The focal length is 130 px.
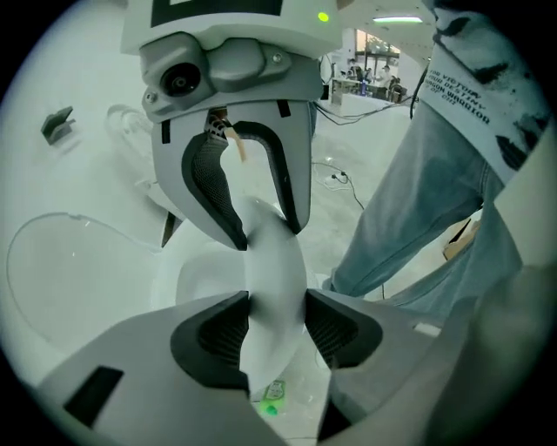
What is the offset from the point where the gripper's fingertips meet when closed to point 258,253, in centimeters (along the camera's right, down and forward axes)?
(-2.6, -2.5, 1.1)

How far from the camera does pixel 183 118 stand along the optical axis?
0.179 feet

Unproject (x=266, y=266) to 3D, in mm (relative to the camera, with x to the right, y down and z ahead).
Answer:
(-10, 39, 114)

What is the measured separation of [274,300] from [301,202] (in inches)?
3.29

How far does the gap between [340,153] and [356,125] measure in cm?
55.8

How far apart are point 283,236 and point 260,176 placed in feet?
3.857

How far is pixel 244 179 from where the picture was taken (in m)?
1.178

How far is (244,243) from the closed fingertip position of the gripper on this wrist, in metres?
0.055

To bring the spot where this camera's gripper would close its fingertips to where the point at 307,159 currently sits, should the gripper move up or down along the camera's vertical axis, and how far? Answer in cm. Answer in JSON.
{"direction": "up", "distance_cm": 9.7}

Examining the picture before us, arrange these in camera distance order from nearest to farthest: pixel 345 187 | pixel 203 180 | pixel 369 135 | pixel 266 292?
pixel 203 180, pixel 266 292, pixel 345 187, pixel 369 135

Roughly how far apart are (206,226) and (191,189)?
32mm

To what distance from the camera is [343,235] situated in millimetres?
850

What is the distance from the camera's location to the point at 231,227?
103mm

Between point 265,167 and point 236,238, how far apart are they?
129.9cm

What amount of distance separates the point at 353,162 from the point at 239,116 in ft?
4.961

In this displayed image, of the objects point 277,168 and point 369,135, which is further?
point 369,135

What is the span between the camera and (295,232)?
5.09 inches

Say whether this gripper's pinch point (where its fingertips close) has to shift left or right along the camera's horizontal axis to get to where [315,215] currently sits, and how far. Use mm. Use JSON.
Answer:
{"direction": "right", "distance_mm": 263}

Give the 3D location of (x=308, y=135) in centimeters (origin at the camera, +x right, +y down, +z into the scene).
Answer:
(1.9, -5.6, 7.3)

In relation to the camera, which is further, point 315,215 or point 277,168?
point 315,215

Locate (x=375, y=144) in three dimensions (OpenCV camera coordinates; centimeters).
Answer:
(114.1, -93.0, 118.6)

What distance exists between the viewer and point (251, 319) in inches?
4.01

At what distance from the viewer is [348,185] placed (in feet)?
3.442

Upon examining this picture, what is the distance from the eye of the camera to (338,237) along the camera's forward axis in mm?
848

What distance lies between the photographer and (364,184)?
103.4 cm

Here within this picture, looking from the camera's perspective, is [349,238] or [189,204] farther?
[349,238]

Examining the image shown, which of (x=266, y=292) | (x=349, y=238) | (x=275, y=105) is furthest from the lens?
(x=349, y=238)
